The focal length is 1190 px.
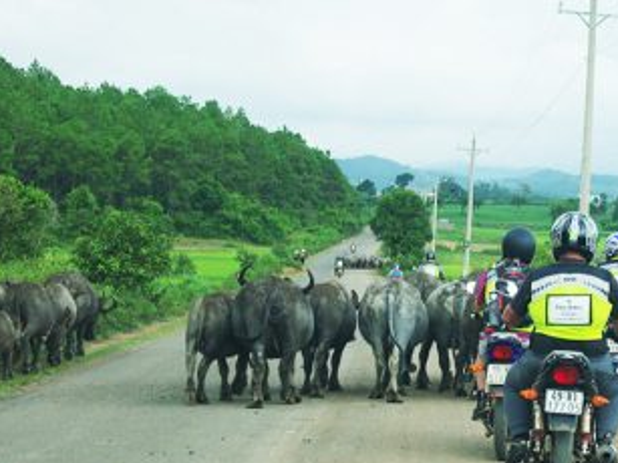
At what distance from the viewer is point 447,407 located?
49.9 feet

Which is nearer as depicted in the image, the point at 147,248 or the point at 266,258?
the point at 147,248

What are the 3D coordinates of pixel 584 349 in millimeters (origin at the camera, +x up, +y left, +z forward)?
(-863, -2009, 8565)

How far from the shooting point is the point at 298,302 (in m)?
15.9

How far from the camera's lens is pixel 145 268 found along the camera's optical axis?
30624 millimetres

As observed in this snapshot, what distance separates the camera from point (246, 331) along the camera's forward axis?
15396 mm

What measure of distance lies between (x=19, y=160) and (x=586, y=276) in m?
75.9

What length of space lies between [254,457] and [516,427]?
283 centimetres

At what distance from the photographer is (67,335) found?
22.4 metres

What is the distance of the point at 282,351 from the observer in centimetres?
1574

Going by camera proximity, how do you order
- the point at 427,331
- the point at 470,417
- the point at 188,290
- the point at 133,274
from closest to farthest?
the point at 470,417 → the point at 427,331 → the point at 133,274 → the point at 188,290

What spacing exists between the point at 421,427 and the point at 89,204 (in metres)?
56.9

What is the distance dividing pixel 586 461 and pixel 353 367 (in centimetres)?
1312

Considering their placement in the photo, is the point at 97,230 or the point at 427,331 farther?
the point at 97,230

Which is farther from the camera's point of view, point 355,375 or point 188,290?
point 188,290

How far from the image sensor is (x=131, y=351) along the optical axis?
2427 centimetres

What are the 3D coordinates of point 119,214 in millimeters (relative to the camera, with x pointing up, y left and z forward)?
(467, 4964, 31989)

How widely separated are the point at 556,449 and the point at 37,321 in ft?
40.2

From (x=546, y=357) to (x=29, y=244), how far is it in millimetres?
22586

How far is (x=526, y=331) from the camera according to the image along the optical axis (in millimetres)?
10840

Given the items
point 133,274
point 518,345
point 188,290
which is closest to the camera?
point 518,345

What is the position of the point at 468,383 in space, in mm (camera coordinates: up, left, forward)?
(-2166, -2266, 16898)

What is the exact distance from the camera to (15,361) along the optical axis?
64.5 ft
